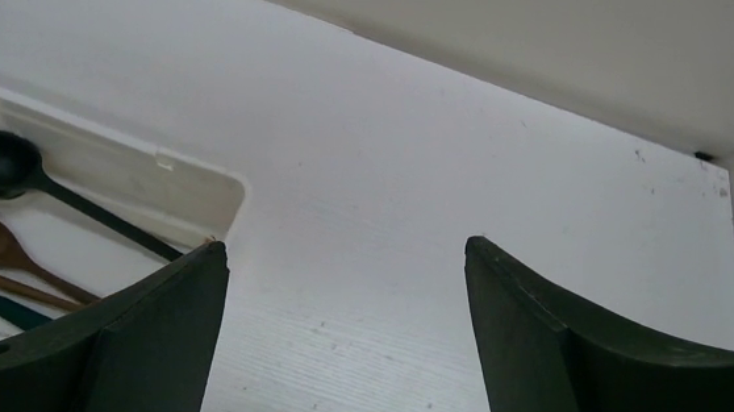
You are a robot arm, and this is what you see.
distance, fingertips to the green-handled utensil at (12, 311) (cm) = 31.3
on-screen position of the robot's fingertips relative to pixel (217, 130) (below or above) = below
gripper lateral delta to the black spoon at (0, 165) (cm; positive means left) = +24.2
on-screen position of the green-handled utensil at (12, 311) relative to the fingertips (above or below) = below
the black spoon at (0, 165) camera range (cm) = 35.1
